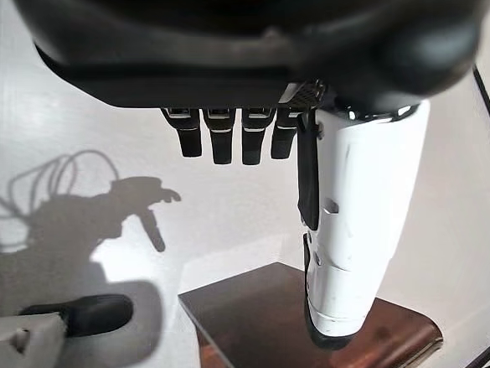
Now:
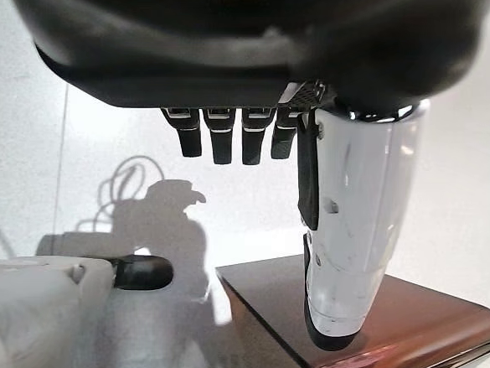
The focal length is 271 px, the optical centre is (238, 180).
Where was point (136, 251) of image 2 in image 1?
[88, 290]
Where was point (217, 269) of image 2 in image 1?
[181, 296]
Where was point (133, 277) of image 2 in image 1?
[88, 324]
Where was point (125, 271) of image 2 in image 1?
[77, 318]
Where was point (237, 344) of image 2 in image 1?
[206, 367]
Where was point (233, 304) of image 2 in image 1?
[199, 329]
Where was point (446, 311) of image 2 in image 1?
[394, 321]
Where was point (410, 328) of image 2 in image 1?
[366, 347]
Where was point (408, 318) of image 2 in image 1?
[363, 335]
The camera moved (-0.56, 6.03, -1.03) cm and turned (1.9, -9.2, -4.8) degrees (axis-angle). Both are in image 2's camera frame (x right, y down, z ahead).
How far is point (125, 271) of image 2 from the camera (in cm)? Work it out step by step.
Match in image 1: (77, 318)
Lens distortion: small
Without the rotation = (77, 318) rotated by (-1.9, 9.2, 4.8) degrees = (119, 306)
Parallax in y = 306 − 271 = 35 px
Pixels from centre = 306 − 180 = 126 px
Depth = (focal length × move down − pixels from centre × move ahead) / parallax = (271 × 6.03 − 126 × (-1.03)) / 35 = (1634.13 − (-129.78)) / 35 = 1763.91 / 35 = 50.4 cm
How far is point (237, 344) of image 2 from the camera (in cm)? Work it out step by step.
Match in image 1: (206, 367)
Lens distortion: small
Without the rotation = (206, 367) rotated by (-1.9, 9.2, 4.8) degrees = (233, 377)
Parallax in y = 377 − 344 = 33 px
Pixels from centre = 377 − 180 = 197 px
Depth = (focal length × move down − pixels from centre × move ahead) / parallax = (271 × 6.03 − 197 × (-1.03)) / 33 = (1634.13 − (-202.91)) / 33 = 1837.04 / 33 = 55.7 cm
